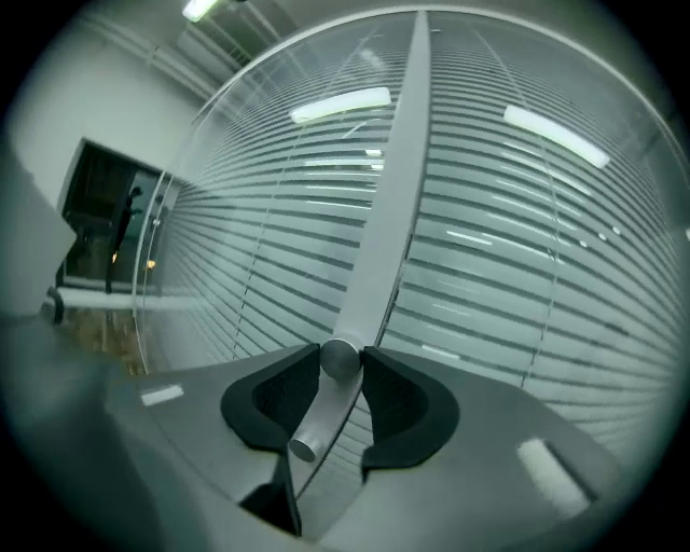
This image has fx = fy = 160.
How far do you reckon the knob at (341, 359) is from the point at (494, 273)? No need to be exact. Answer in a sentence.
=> The 3D distance between the knob at (341, 359) and the point at (494, 273) comes to 13 centimeters.
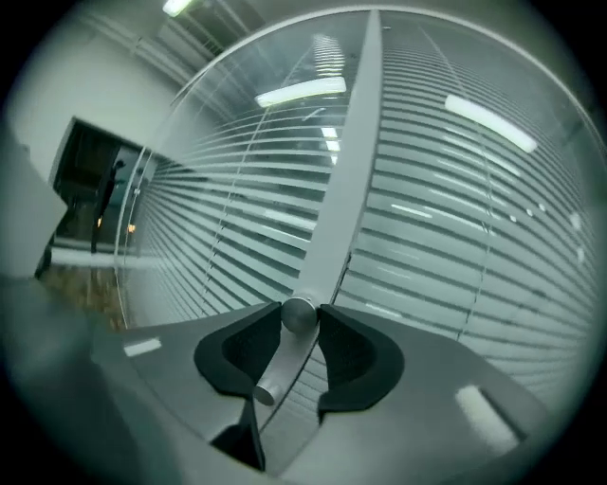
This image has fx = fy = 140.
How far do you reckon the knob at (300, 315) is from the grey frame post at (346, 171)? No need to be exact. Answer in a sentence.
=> The 3D distance between the knob at (300, 315) and the grey frame post at (346, 171) comes to 13 centimeters.
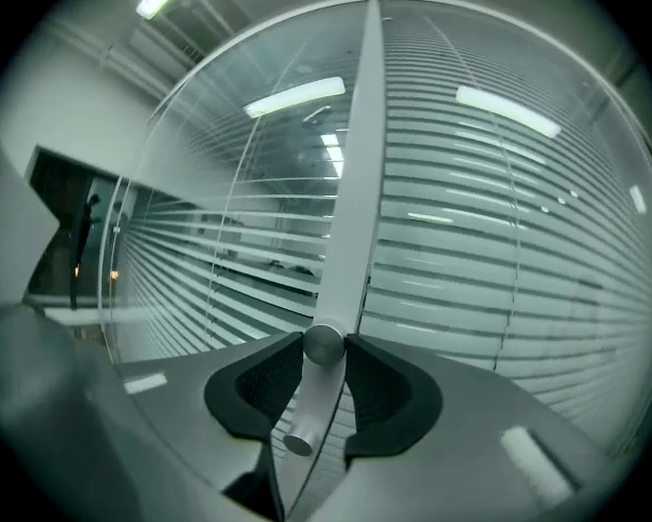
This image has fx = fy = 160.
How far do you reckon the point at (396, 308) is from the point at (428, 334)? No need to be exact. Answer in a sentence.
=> The 3D distance between the point at (396, 308) and the point at (428, 334) comes to 4 centimeters.
